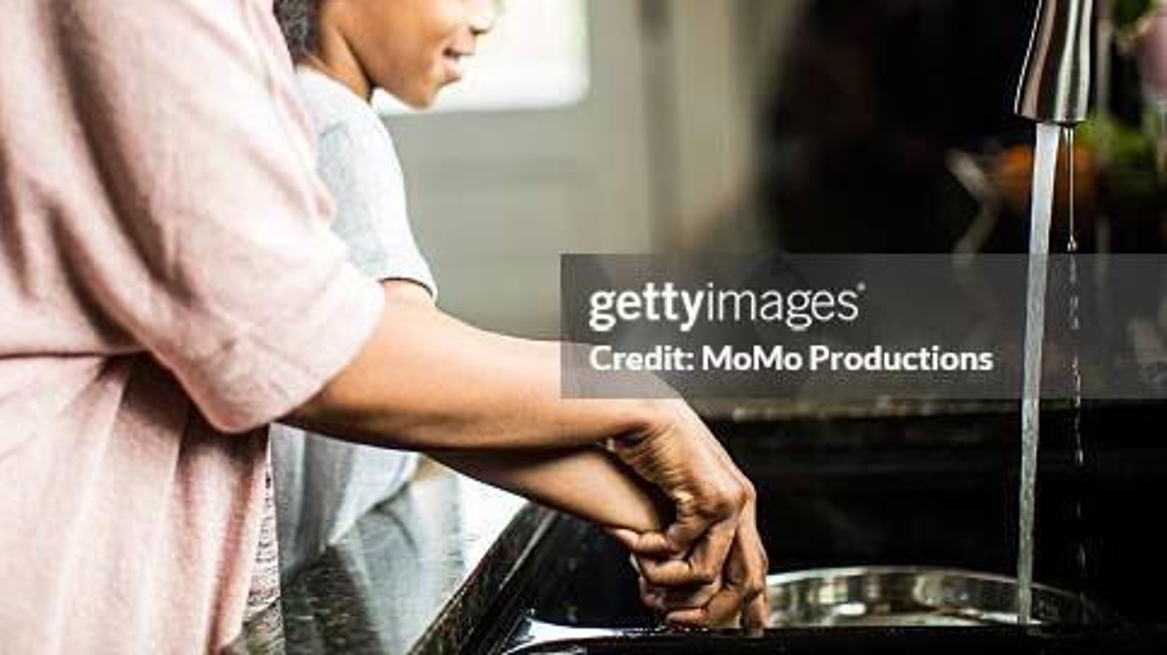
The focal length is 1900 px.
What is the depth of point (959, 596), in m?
1.121
